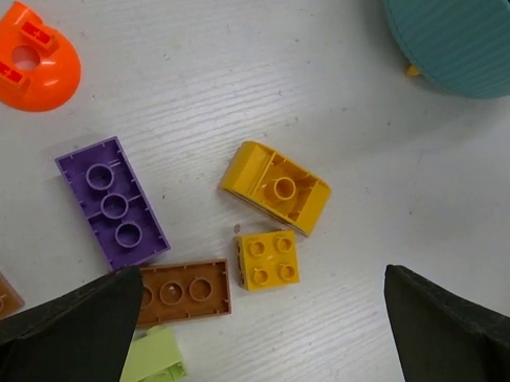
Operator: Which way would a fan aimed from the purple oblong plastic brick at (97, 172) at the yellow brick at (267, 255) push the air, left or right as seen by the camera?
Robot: right
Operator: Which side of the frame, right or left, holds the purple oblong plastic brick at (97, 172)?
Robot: left
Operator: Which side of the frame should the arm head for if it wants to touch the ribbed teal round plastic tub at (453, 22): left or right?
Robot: right
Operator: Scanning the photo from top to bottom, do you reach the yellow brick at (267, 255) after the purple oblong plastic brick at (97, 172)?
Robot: yes
